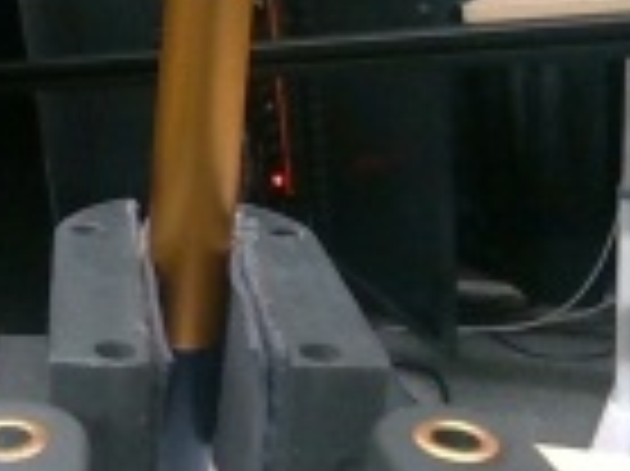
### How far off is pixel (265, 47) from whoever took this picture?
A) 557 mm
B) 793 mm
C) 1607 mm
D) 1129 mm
D) 1129 mm

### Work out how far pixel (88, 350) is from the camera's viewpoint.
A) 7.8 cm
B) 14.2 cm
A) 7.8 cm

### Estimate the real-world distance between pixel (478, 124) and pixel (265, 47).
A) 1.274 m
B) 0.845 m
B) 0.845 m

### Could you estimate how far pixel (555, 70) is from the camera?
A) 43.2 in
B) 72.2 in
B) 72.2 in

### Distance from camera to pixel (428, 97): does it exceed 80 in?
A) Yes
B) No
B) No

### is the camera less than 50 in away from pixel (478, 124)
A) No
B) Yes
A) No

